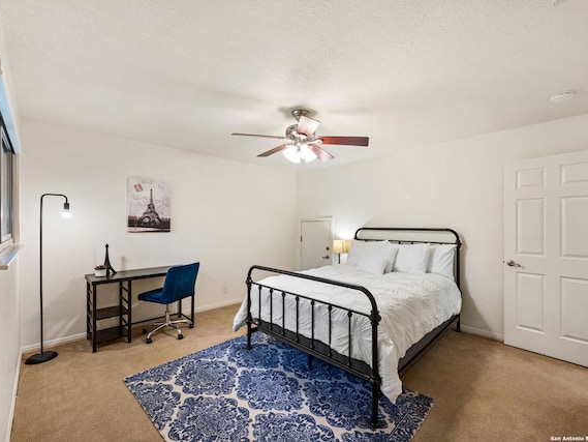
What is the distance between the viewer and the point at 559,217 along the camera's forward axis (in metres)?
2.73

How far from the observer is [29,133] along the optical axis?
315 cm

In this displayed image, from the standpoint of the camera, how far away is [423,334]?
7.92 feet

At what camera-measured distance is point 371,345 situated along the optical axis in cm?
195

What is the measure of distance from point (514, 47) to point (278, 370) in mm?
3126

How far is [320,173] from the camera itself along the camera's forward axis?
5378 millimetres

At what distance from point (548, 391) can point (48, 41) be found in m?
4.51

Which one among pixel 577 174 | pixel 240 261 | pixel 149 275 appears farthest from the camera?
pixel 240 261

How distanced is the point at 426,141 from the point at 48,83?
4012 millimetres

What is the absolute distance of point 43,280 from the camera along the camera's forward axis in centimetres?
324

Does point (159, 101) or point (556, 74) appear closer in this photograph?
point (556, 74)

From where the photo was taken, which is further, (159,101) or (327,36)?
(159,101)

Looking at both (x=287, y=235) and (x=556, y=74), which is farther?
(x=287, y=235)

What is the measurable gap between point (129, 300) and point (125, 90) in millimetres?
2249

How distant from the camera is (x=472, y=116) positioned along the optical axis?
280 centimetres

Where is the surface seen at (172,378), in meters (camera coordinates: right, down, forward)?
(-1.09, 1.41, 2.53)

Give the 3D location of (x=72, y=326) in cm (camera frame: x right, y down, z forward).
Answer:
(-262, 126, 341)

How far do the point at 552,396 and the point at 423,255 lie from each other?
5.67 feet

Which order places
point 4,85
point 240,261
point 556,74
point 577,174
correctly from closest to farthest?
1. point 4,85
2. point 556,74
3. point 577,174
4. point 240,261

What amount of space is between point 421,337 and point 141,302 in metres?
3.52

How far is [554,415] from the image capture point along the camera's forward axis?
6.37 feet

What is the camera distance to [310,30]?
163cm

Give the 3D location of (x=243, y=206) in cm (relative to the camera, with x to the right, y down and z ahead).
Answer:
(-90, -26, 502)
